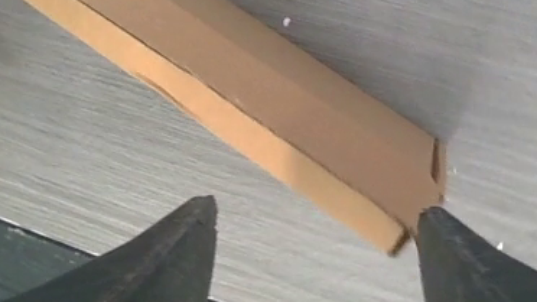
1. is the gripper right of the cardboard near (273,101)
yes
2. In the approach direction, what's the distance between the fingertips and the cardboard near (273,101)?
7.1 cm from the fingertips.
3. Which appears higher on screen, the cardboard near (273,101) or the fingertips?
In the photo, the cardboard near (273,101) appears higher than the fingertips.
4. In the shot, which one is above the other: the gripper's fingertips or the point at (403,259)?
In the shot, the gripper's fingertips are above the point at (403,259).
